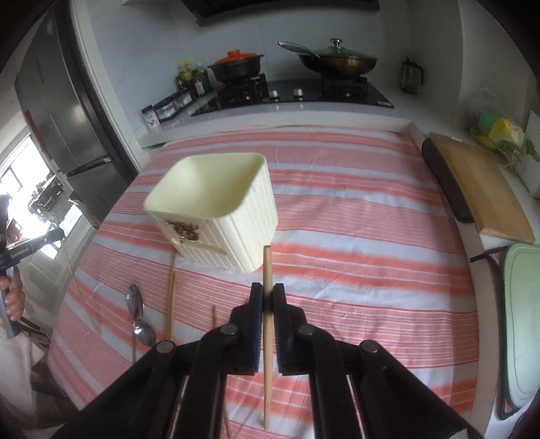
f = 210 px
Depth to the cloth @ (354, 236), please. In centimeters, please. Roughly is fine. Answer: 30 centimeters.
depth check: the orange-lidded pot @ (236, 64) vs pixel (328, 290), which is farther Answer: The orange-lidded pot @ (236, 64).
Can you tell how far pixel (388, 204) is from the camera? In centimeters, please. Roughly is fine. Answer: 33 centimeters.
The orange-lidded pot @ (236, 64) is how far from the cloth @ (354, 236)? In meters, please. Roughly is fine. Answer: 0.77 meters.
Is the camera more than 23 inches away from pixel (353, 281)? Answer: No.
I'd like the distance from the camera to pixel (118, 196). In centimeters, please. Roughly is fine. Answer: 93 centimeters.
